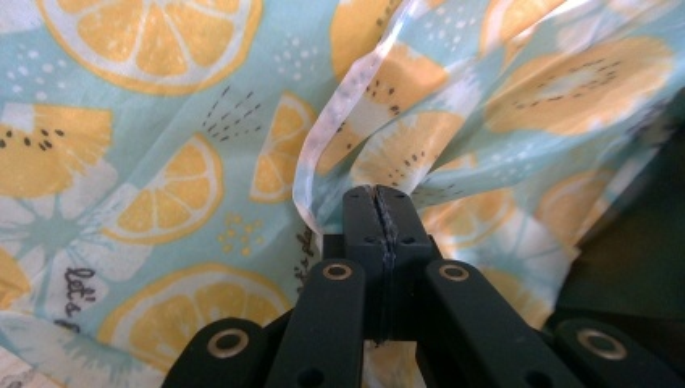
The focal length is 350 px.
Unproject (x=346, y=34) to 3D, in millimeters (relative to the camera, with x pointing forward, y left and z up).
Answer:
(130, -1, 59)

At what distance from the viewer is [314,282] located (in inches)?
2.62

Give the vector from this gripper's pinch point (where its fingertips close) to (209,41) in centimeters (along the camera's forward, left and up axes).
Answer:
(1.0, 5.7, 6.1)

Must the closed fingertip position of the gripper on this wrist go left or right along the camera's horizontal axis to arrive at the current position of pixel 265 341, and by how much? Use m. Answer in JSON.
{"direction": "left", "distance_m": 0.022}

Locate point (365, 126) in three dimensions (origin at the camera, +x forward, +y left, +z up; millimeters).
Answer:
(114, -8, 22)

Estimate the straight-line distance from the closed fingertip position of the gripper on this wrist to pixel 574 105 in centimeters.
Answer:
7.7

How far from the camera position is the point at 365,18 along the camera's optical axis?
133 mm

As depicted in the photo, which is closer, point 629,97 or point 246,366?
point 246,366

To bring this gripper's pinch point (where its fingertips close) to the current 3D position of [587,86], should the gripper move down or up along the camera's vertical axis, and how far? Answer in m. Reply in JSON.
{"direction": "up", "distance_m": 0.044}

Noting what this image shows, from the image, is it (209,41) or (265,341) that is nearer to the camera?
(265,341)

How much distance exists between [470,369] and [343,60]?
0.355ft

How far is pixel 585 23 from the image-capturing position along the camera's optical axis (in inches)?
4.96

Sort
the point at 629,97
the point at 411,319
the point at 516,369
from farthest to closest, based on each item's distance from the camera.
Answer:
1. the point at 629,97
2. the point at 411,319
3. the point at 516,369

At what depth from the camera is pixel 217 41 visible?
12.4 cm

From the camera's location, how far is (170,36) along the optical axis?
4.75 inches

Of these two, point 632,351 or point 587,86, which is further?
point 587,86

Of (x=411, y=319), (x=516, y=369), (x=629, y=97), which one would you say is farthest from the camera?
(x=629, y=97)

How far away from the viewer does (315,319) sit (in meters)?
0.057

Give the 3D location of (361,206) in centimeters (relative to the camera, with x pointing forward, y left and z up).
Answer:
(9.3, -0.5, -0.3)

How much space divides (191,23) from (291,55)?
3.6 centimetres

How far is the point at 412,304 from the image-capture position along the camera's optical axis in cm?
7.8

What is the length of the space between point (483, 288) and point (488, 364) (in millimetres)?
19

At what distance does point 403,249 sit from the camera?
76mm

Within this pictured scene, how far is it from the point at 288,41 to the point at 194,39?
0.107ft

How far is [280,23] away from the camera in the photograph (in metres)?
0.126
